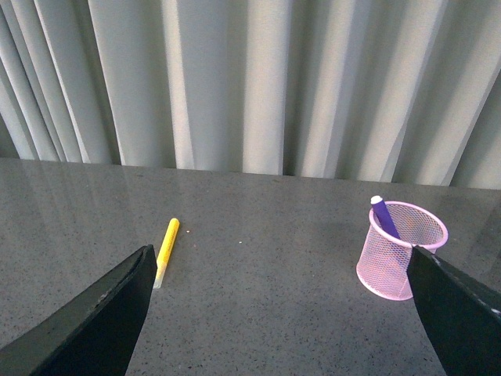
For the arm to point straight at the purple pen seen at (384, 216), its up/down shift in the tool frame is 0.149 metres down.
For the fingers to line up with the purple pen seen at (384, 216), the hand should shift 0.158 metres right.
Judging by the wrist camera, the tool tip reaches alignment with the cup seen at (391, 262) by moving down.
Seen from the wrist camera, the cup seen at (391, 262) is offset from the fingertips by 0.159 metres right.
